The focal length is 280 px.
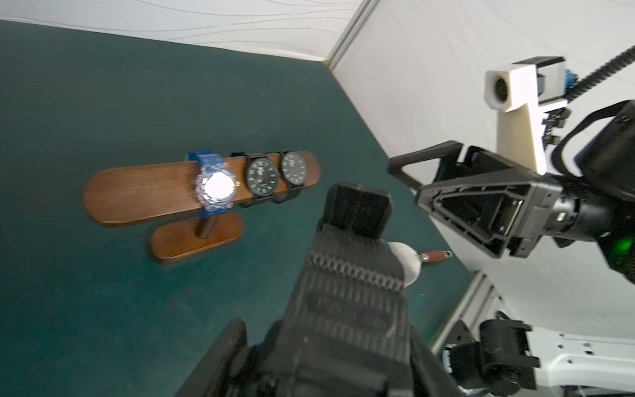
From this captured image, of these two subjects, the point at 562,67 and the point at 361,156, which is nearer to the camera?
the point at 562,67

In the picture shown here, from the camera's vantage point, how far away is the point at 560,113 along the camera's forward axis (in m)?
0.215

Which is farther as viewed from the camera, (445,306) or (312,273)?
(445,306)

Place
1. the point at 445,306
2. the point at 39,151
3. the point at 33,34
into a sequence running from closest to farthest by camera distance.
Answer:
the point at 39,151 < the point at 33,34 < the point at 445,306

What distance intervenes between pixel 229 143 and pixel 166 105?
4.56 inches

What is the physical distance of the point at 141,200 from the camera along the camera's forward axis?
0.233 m

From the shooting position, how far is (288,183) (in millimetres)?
327

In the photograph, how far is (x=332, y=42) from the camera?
2.686 ft

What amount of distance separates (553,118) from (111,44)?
618mm

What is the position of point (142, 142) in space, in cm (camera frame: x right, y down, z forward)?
(-26.0, -7.8, 41.4)

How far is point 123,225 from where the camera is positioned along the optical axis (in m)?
0.225

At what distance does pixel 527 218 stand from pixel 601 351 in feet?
1.131

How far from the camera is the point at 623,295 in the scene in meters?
0.586

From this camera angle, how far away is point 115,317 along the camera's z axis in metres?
0.310

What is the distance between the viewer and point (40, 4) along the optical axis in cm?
39.0

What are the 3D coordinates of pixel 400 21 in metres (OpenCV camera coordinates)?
(0.221, -0.440, 0.715)

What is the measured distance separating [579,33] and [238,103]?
670 millimetres

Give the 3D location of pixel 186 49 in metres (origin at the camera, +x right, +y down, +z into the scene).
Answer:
(-0.265, -0.283, 0.549)

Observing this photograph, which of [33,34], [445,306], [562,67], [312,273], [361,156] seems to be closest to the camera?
[312,273]

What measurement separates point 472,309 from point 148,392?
62.0 centimetres

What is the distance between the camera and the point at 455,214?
0.252m

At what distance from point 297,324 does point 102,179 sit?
8.82 inches

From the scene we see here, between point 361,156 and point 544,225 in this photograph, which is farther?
point 361,156
